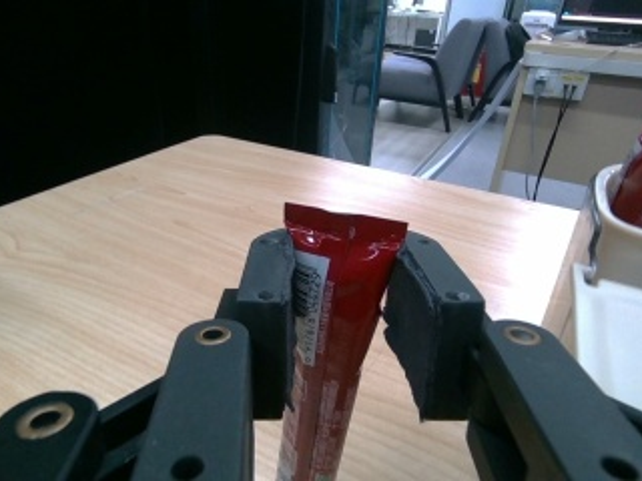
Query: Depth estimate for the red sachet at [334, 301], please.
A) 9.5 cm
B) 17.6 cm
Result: A
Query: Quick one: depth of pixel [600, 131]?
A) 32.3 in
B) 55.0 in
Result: B
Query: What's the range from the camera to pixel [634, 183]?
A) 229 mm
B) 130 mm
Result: B
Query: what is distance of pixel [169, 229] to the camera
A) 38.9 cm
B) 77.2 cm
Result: A
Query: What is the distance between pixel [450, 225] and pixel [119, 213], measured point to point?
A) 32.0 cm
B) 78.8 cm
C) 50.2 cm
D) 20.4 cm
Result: A
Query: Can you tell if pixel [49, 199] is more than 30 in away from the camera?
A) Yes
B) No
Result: B
